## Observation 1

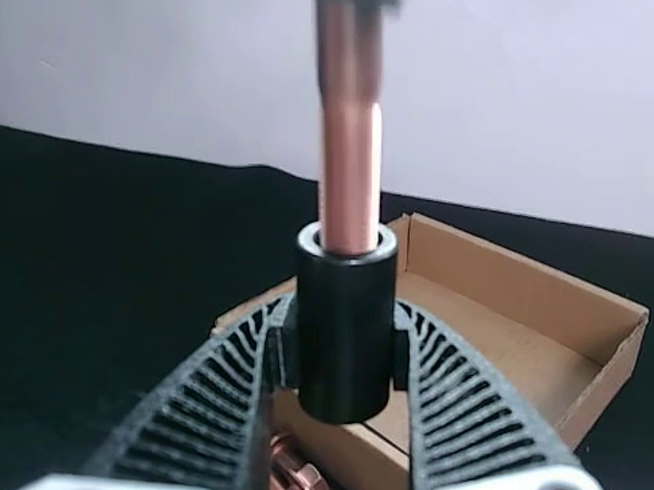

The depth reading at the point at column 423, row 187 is 20.0 inches.
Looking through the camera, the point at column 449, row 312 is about 14.6 inches away.
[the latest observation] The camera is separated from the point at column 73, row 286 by 17.8 inches.
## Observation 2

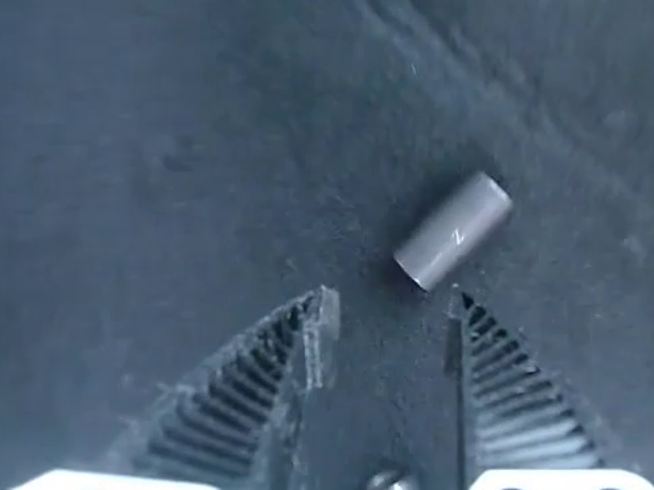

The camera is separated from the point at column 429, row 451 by 7.6 inches.
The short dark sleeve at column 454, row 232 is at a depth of 6.9 inches.
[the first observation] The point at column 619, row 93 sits 15.7 inches from the camera.
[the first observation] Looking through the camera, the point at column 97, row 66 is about 23.5 inches away.
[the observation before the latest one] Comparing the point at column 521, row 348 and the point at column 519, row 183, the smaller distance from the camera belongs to the point at column 521, row 348.
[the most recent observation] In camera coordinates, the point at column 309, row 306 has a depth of 5.1 inches.
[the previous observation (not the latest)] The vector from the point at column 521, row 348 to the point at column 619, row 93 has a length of 7.6 inches.
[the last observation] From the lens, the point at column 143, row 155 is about 8.3 inches away.
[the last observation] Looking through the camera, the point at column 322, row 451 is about 7.9 inches away.
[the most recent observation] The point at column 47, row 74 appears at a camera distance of 8.6 inches.
